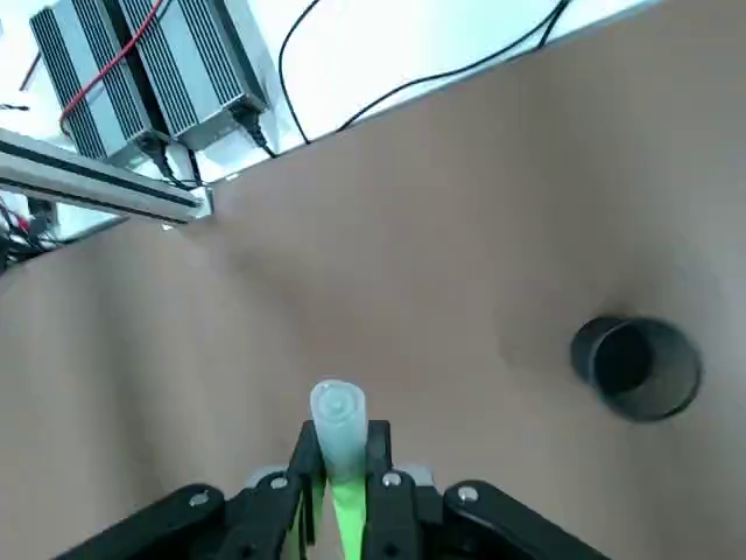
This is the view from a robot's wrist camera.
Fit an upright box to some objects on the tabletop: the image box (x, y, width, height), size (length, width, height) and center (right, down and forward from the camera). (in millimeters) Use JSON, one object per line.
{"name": "black cup", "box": [571, 316, 131, 105], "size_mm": [96, 90, 102], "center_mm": [245, 75, 425]}

